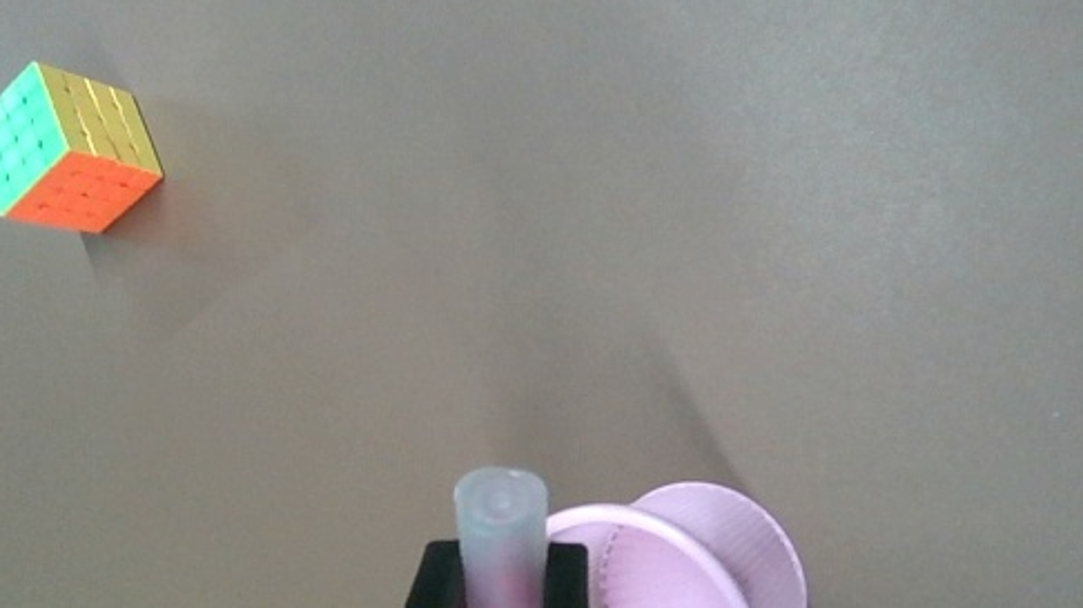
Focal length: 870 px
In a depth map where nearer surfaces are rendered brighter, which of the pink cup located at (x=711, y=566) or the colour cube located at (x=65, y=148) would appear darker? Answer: the colour cube
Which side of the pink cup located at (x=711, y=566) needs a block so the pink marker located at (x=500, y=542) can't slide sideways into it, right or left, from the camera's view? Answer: left
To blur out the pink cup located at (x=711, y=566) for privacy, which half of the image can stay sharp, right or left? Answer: left
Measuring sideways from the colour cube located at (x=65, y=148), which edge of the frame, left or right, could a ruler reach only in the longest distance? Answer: right
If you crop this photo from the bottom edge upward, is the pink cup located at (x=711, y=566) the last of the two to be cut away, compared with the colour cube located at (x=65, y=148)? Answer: no
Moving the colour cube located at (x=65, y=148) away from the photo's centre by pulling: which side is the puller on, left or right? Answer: left
